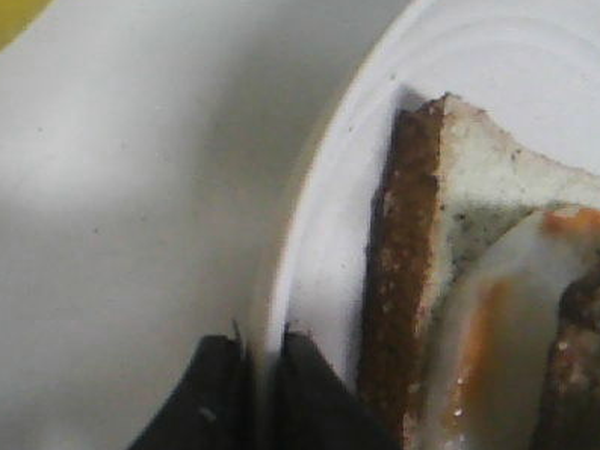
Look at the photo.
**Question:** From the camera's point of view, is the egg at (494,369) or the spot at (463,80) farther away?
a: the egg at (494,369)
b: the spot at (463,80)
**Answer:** b

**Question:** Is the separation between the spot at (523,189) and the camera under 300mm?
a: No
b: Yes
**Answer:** b

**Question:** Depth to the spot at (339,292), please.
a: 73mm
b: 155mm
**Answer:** b

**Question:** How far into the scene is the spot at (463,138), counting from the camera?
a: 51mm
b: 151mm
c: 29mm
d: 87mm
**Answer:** b

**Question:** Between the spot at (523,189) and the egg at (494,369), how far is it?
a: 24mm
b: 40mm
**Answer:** b

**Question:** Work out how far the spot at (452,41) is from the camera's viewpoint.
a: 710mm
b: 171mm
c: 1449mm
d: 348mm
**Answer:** b

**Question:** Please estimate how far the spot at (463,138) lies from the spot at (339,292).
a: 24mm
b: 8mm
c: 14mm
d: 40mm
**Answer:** d

